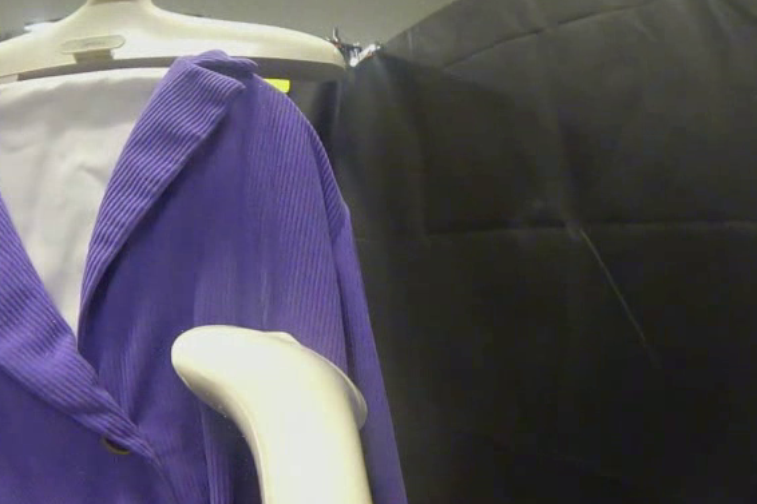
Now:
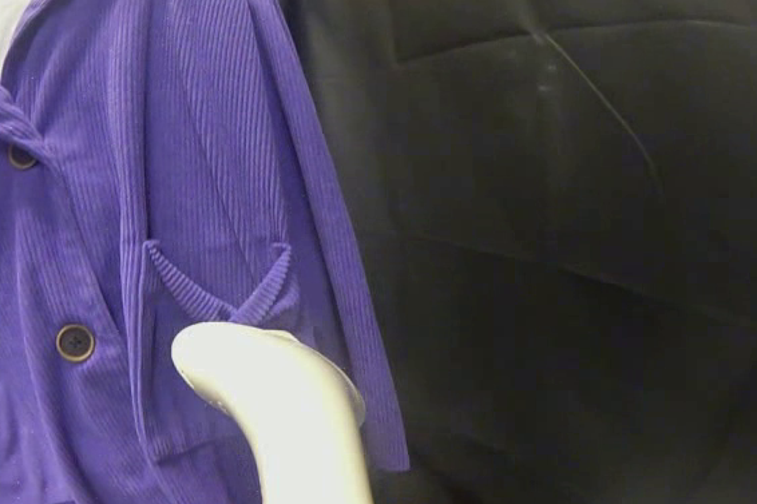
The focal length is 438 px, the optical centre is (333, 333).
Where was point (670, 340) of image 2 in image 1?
out of view
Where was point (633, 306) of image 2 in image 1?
[624, 492]
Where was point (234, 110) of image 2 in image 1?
hidden
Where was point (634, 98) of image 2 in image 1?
[654, 304]
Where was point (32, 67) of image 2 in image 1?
[110, 327]
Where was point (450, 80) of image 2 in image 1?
[476, 263]
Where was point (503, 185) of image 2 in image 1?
[516, 375]
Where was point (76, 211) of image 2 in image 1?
[173, 497]
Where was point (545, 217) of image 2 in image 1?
[552, 409]
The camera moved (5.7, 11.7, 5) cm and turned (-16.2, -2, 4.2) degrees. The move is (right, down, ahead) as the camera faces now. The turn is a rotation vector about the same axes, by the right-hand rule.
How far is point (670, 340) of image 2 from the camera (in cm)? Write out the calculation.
In image 1: out of view, so can't triangulate
Depth by eye ≈ 39.9 cm
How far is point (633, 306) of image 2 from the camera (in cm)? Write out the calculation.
In image 1: (624, 492)
Lens distortion: too large to triangulate
Depth by eye ≈ 43.6 cm
